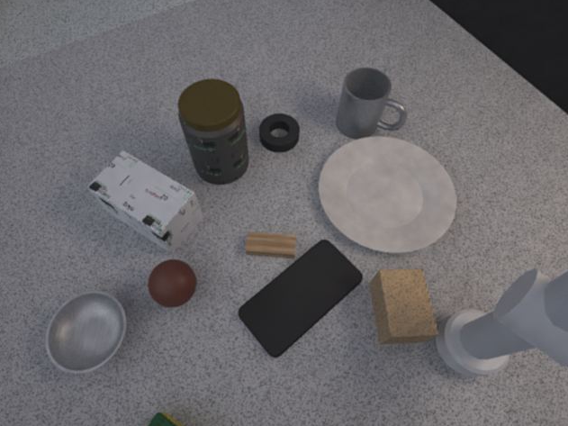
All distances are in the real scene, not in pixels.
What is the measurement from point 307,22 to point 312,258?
491mm

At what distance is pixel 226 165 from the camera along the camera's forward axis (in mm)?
517

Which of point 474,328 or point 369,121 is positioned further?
point 369,121

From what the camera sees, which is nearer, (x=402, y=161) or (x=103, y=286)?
(x=103, y=286)

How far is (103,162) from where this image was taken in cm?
57.9

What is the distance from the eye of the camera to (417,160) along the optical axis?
0.58 m

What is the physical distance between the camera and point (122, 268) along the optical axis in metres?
0.50

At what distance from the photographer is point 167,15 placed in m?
0.74

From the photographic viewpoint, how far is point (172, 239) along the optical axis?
485mm

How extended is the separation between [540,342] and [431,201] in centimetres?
26.2

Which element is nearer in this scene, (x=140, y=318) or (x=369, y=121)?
(x=140, y=318)

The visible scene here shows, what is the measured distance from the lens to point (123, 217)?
0.50 m

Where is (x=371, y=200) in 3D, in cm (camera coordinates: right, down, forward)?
(12.5, -1.8, 55.3)

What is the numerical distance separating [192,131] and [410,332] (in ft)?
1.12

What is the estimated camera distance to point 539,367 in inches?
18.08

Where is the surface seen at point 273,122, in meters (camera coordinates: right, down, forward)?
(-0.017, -0.142, 0.597)

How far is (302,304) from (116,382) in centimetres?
24.0
